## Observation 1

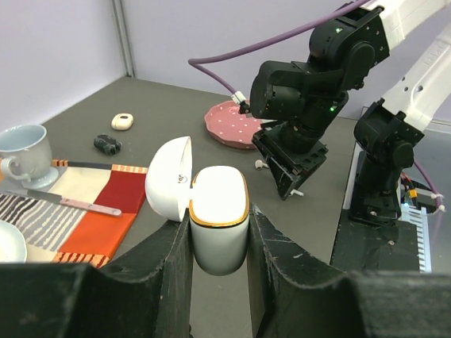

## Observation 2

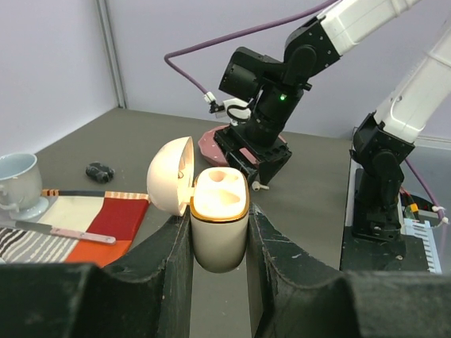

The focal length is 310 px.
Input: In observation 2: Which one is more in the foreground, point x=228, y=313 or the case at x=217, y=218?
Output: case at x=217, y=218
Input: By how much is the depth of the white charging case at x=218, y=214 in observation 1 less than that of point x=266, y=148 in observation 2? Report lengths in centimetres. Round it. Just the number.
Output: 41
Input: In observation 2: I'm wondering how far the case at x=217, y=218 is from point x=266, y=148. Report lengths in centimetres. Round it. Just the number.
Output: 42
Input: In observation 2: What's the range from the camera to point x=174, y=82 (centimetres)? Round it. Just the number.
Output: 93
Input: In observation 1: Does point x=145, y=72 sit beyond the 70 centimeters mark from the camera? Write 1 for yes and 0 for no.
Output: 1
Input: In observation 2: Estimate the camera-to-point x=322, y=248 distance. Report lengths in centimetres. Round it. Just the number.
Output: 47
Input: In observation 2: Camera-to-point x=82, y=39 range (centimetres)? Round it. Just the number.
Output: 85
